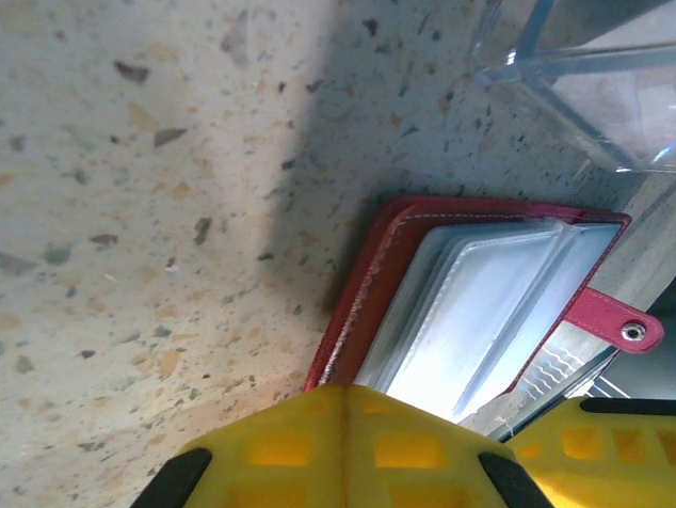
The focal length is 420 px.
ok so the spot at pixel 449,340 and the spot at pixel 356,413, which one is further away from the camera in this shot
the spot at pixel 449,340
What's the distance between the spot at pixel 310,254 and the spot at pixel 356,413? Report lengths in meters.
about 0.030 m
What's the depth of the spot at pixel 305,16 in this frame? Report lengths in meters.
about 0.049 m
